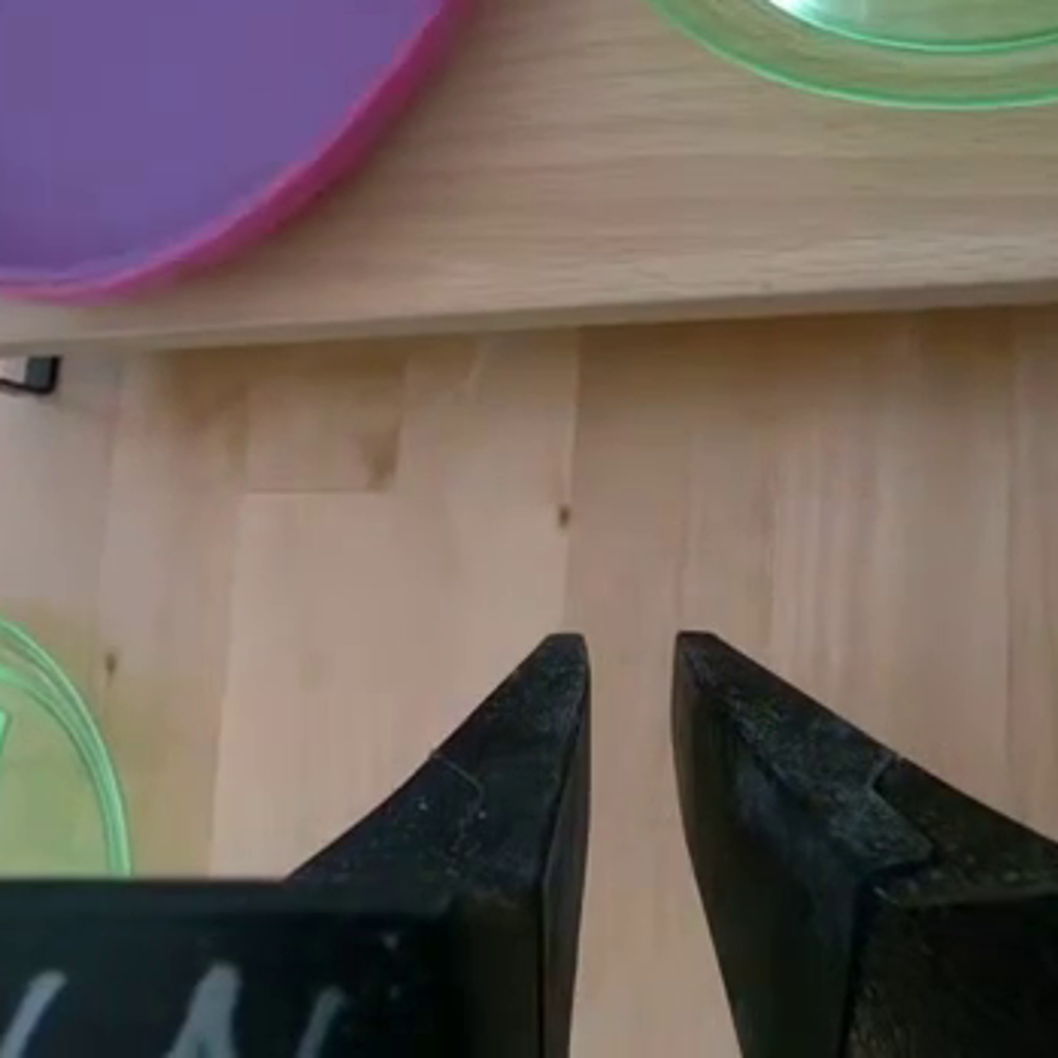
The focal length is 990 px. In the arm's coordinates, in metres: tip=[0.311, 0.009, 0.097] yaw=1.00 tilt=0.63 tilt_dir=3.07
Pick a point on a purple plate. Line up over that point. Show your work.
Purple plate: pixel (68, 122)
Spot straight below the gripper: (758, 704)
Offset right in the picture ≈ -0.144 m
Offset up in the picture ≈ 0.131 m
Picture right, in the arm's axes = (cos(yaw), sin(yaw)) = (cos(1.00), sin(1.00)) = (0.540, 0.841)
Picture up, in the arm's axes = (-sin(yaw), cos(yaw)) = (-0.841, 0.540)
Move = offset right × picture right + offset up × picture up = -0.144 × (0.540, 0.841) + 0.131 × (-0.841, 0.540) = (-0.188, -0.050) m
New position = tip + move = (0.311, 0.009) + (-0.188, -0.050) = (0.123, -0.041) m
Length of the move = √((-0.188)² + (-0.050)²) = 0.195 m
Lined up already (within 0.02 m)? 0.195 ≥ 0.02, so no
